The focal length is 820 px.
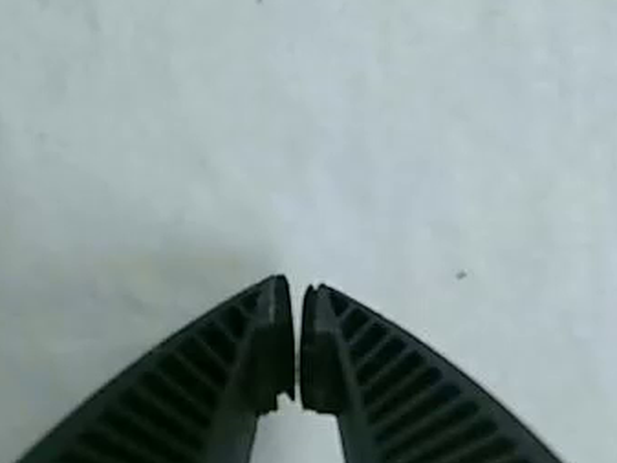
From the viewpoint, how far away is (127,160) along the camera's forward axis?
15.1 centimetres

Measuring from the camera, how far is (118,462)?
0.094 meters

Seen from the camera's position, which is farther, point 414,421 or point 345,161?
point 345,161

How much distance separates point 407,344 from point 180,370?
30mm

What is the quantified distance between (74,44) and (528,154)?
87 mm

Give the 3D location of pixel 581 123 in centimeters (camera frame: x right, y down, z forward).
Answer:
(5.4, -2.1, 15.9)

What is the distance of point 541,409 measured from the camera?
16.1 cm

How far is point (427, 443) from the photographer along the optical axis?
0.095 meters

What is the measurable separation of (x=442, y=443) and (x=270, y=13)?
8.9 cm

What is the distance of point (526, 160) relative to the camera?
0.519ft

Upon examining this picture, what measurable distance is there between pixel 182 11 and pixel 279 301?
0.059 meters

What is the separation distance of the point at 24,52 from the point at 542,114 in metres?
0.097

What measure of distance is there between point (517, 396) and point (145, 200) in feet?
0.264

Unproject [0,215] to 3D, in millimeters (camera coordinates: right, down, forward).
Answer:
(-54, -3, 151)

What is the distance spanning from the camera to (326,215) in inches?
6.01

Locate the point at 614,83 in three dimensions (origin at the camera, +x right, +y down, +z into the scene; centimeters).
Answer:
(6.1, -2.9, 16.0)

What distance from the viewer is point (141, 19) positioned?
152 millimetres

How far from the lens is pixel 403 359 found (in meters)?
0.108

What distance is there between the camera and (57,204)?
0.151 metres

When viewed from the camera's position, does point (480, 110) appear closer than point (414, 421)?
No
